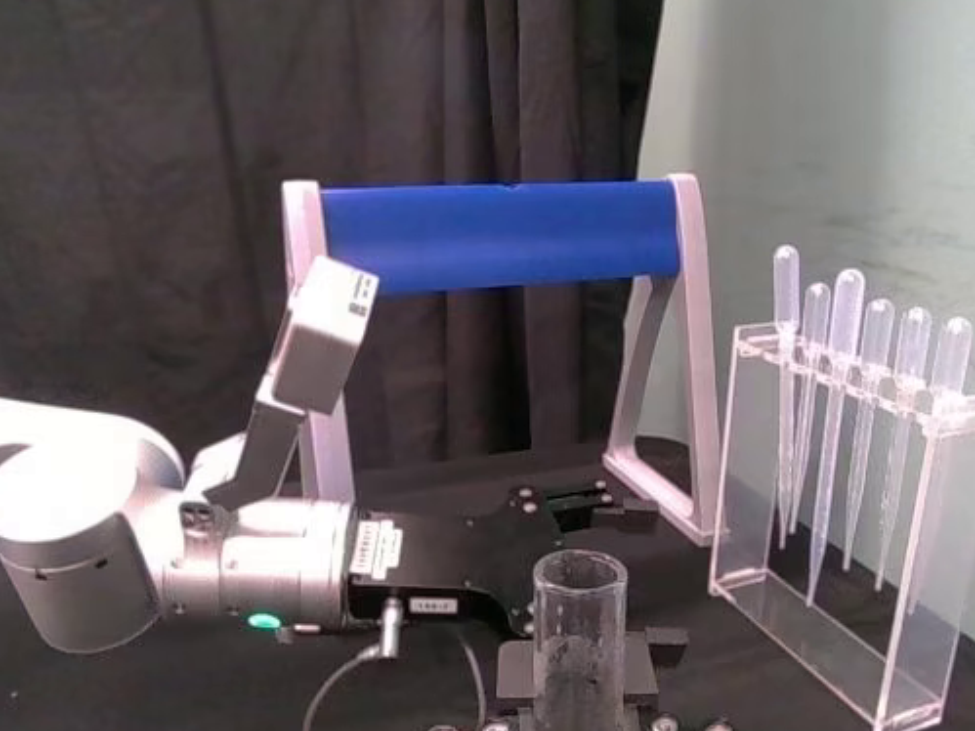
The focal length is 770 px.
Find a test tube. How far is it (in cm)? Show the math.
Pixel: (569, 663)
Edges: (536, 683), (622, 683)
Size in pixels = 622 - 536 = 86 px
Physical size: about 1.6 cm
Distance = focal length * physical size / size in pixels = 770 * 1.6 / 86 = 14.3 cm
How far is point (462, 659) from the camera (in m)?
0.467
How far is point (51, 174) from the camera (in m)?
1.010
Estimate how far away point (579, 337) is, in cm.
89.9
